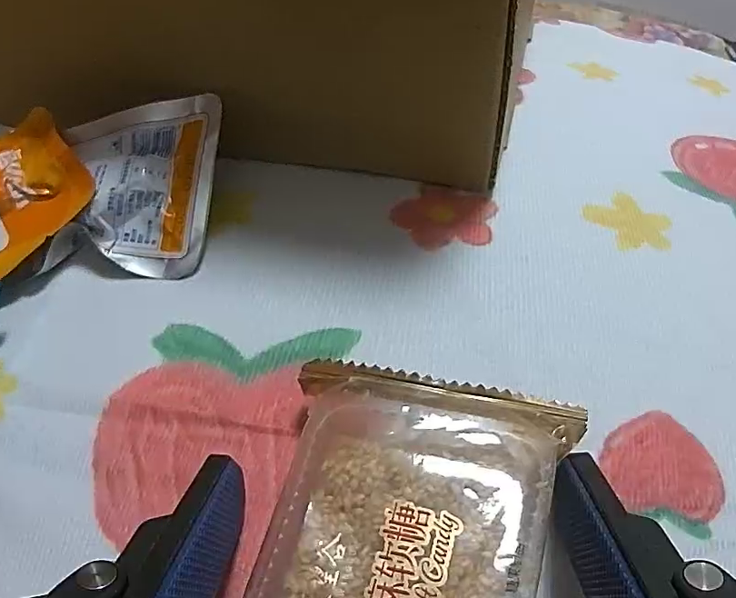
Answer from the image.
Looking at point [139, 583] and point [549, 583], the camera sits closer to point [139, 583].
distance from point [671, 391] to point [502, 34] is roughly 10.8 cm
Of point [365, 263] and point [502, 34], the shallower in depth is point [502, 34].
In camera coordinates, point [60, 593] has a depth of 6.7 cm.
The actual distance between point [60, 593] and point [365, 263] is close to 12.4 cm.
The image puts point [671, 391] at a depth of 13.2 cm.
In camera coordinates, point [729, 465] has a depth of 11.5 cm.
